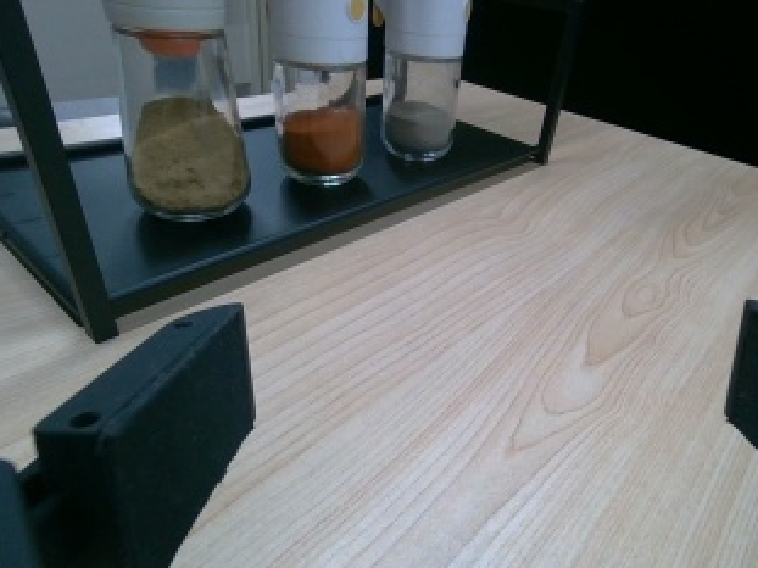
Question: Who is nearer to the camera, the brown spice jar at (320,130) or the rack at (113,259)?
Answer: rack

Question: Check whether the brown spice jar at (320,130) measures more than 0.1m from side to side.
Answer: No.

